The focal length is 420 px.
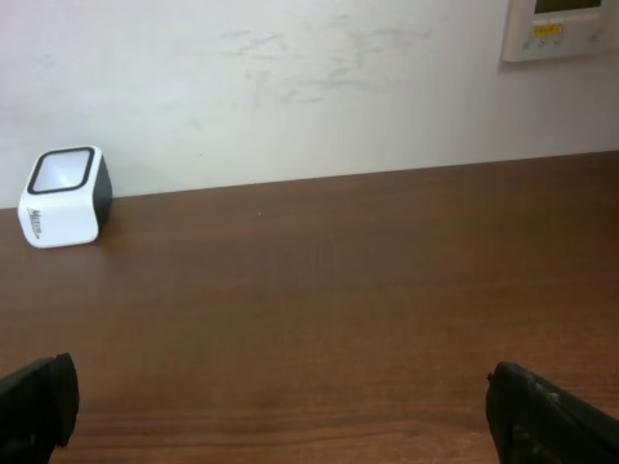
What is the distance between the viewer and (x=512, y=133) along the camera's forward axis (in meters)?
0.63

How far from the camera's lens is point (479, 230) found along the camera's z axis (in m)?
0.48

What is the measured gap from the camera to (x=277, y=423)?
0.28 metres

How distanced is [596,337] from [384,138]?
14.39 inches

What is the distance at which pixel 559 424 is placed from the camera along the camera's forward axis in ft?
0.25

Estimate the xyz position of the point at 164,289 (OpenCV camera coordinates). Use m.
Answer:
(-0.146, 0.058, 0.409)

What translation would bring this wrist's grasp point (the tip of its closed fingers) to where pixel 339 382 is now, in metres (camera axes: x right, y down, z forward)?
(0.030, 0.074, 0.210)

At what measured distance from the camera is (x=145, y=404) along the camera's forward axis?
0.29m

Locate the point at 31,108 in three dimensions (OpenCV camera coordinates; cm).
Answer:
(-38.2, -16.9, 53.7)

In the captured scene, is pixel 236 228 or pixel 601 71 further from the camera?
pixel 601 71

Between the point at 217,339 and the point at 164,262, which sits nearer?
the point at 217,339

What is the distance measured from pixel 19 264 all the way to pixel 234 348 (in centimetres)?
30.8

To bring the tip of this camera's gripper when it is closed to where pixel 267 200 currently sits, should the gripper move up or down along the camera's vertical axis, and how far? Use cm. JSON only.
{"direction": "up", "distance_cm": 7.8}

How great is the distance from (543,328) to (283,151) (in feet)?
1.29

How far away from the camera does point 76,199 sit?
0.47 meters

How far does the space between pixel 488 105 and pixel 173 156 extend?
449 mm

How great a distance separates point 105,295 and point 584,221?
0.52 meters

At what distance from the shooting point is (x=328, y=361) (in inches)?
12.68

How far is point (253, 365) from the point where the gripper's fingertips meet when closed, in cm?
23.8

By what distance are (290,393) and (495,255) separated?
0.848 feet

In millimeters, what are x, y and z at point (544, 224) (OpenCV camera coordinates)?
(257, -8, 484)

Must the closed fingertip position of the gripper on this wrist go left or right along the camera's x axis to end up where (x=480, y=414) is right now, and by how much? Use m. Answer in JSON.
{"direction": "right", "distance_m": 0.119}

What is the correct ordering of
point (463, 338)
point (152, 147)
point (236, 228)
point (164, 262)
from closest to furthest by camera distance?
point (463, 338), point (164, 262), point (236, 228), point (152, 147)

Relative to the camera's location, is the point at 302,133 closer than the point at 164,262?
No

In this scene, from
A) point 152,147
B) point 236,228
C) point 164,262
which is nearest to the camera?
point 164,262

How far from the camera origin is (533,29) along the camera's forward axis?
1.783 ft

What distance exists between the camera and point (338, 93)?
57.3 cm
